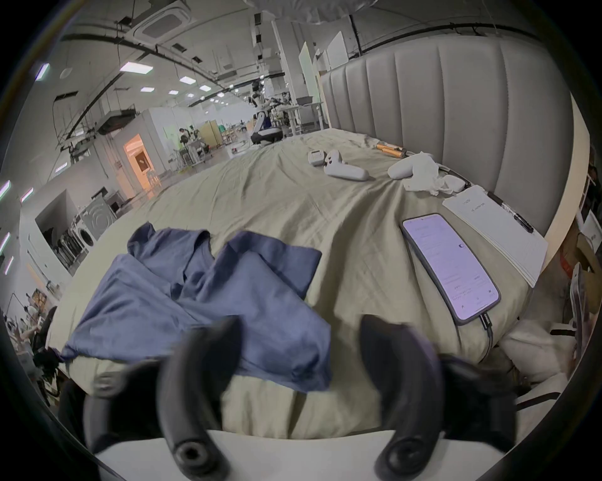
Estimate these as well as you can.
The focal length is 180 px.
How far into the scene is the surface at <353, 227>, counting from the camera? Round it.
25 cm.
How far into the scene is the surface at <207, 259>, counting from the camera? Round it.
26 cm.
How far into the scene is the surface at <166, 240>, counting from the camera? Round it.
34 cm.
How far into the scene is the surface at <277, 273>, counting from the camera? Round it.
21 cm.
